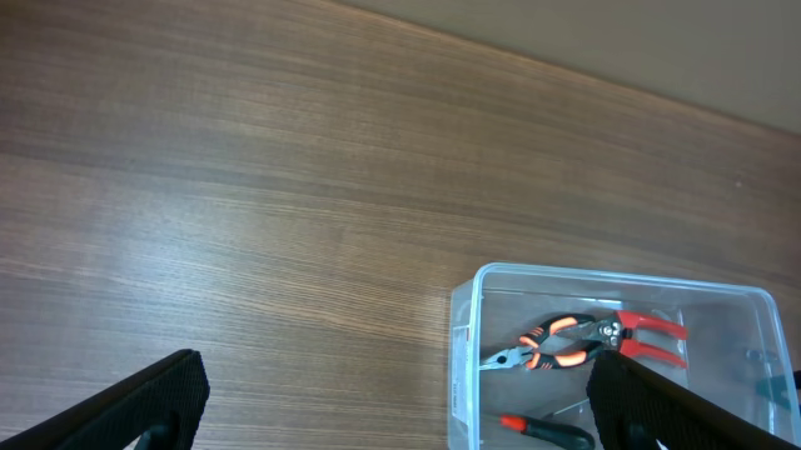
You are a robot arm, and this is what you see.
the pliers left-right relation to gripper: right
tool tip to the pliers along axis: 27.0 centimeters
